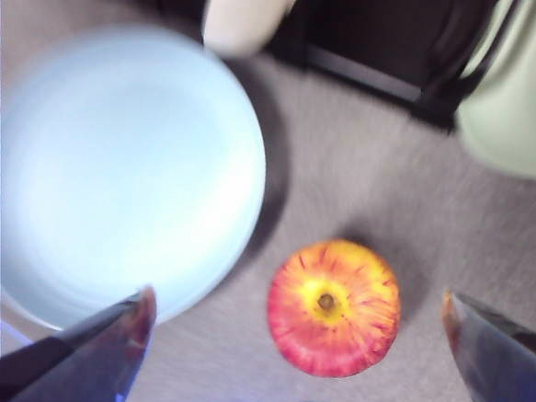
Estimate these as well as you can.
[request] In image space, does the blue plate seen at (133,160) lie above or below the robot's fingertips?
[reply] Above
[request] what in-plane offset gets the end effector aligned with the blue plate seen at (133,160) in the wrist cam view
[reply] 112 millimetres to the left and 8 millimetres up
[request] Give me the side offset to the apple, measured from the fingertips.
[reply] 16 millimetres to the right
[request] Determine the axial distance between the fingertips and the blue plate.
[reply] 159 millimetres
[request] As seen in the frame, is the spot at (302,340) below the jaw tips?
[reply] Yes
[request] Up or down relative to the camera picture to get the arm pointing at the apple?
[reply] Down
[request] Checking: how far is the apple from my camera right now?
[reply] 195 millimetres
